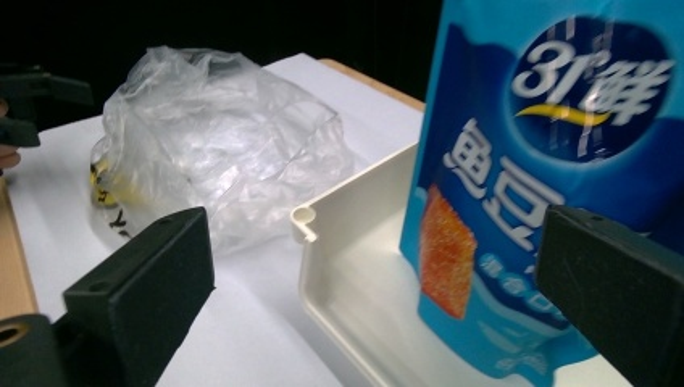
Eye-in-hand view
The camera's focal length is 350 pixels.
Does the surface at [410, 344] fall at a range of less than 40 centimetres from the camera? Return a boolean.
True
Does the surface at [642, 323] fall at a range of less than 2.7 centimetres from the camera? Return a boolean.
False
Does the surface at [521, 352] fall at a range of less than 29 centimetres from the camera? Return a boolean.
True
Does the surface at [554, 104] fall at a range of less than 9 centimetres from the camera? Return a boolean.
False
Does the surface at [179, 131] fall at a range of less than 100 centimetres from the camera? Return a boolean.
True
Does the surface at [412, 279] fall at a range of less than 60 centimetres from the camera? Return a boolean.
True
